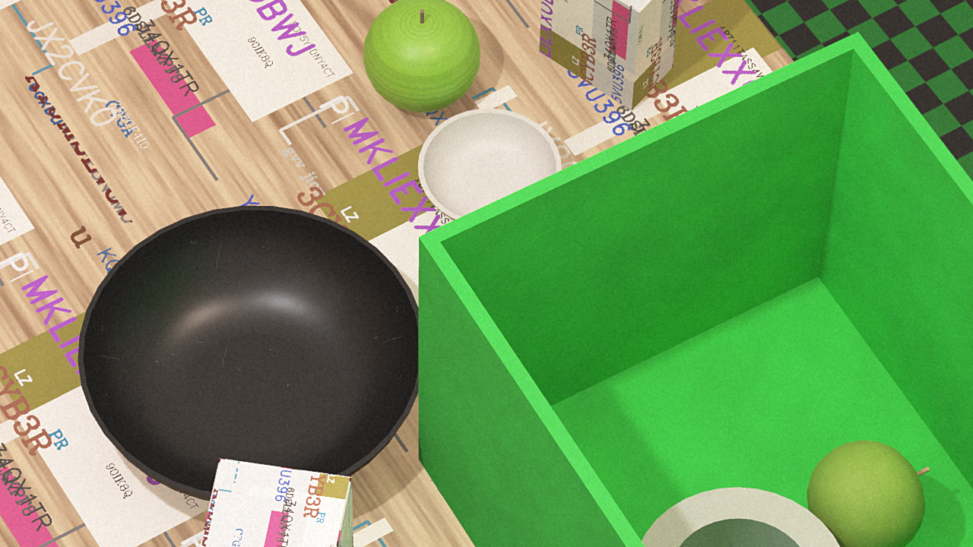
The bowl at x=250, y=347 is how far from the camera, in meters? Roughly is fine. 2.2 meters
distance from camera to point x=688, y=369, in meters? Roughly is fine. 2.2 meters
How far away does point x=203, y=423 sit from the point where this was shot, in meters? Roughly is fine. 2.2 meters
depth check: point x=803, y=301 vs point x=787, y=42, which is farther point x=787, y=42
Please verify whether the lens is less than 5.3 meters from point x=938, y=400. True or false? true
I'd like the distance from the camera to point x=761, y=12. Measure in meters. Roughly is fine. 3.3 meters
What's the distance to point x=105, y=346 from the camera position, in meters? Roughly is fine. 2.2 meters
